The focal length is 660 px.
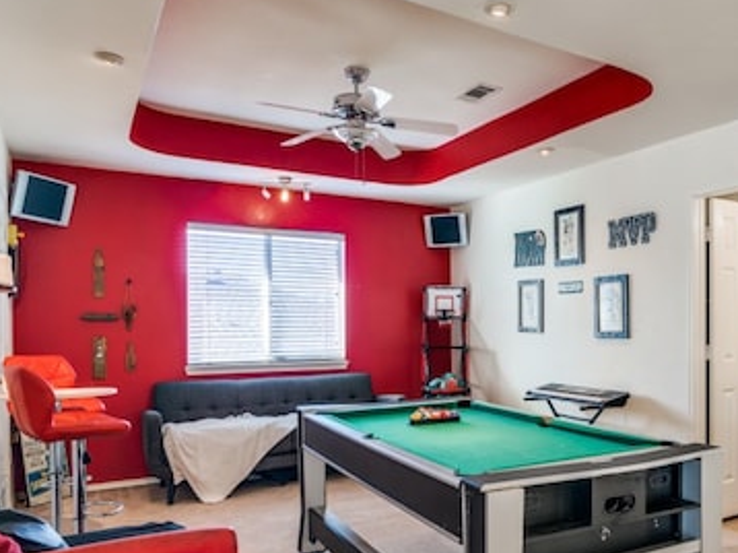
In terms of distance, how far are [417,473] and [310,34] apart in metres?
2.32

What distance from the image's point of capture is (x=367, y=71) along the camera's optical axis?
400cm

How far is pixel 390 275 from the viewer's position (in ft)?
22.1

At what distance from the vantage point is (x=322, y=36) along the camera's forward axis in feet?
11.7

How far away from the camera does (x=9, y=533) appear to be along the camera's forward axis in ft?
7.16

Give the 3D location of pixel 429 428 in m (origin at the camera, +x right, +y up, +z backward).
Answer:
(0.31, -0.76, -3.27)

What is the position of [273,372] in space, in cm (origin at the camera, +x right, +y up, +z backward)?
(-86, -90, -629)

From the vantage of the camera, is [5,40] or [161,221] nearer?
[5,40]

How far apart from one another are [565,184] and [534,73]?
153 cm

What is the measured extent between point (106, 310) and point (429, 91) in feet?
10.6

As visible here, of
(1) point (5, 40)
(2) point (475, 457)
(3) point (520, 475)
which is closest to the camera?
(3) point (520, 475)

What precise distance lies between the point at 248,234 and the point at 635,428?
377 cm

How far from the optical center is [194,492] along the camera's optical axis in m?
5.12

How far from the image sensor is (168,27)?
3.58m

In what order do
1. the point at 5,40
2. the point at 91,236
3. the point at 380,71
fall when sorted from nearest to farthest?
1. the point at 5,40
2. the point at 380,71
3. the point at 91,236

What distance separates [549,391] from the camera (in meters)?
4.88

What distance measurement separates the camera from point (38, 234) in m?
5.61

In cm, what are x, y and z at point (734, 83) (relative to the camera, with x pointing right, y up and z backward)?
(188, 99, -324)

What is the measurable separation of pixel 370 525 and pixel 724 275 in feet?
9.55

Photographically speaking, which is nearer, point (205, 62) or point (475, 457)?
point (475, 457)

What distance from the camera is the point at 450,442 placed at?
2808 mm

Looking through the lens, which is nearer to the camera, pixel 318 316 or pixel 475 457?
pixel 475 457

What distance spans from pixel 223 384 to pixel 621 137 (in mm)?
3770
